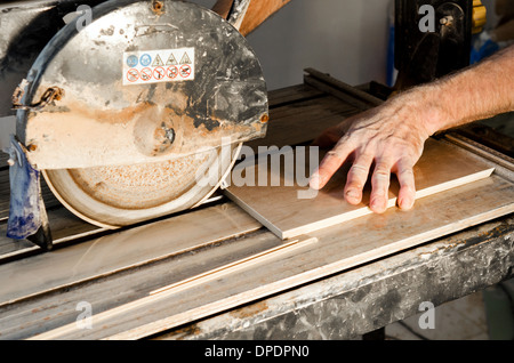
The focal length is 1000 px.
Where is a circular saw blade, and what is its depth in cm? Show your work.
Position in the image: (141, 187)
Edge pixels: (58, 199), (230, 169)
Size in the image = √((230 − 58)² + (199 − 169)²) = 175 px
Real size ≈ 25.0 cm
Depth = focal length × real size / size in the image = 1000 × 25.0 / 175 = 142.9 cm
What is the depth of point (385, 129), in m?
1.580
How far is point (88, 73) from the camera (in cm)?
130.6
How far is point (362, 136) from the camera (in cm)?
157.4
